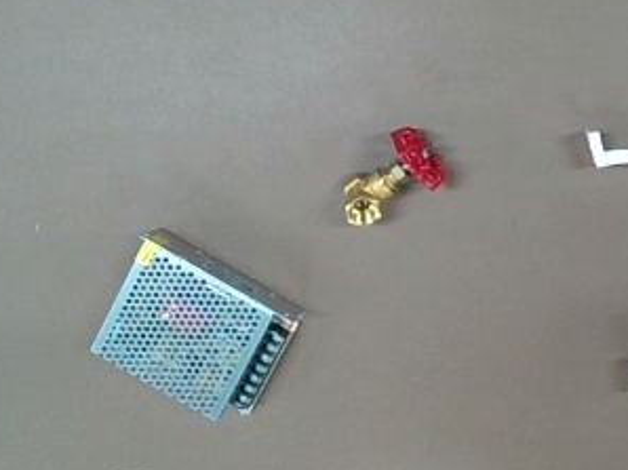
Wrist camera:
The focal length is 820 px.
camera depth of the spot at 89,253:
67.6 centimeters
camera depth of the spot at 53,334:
69.3 centimeters
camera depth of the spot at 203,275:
62.2 centimeters
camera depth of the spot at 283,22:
61.3 centimeters
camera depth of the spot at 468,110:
59.2 centimeters
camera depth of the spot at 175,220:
65.6 centimeters
